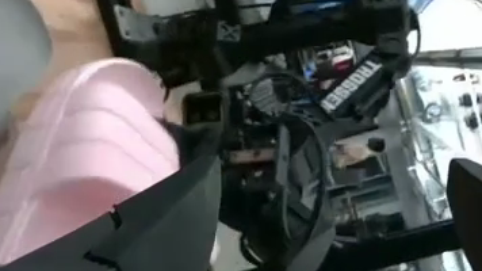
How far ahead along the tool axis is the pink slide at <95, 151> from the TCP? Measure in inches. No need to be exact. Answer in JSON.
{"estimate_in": 5}
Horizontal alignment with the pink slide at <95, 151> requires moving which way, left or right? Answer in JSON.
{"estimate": "left"}
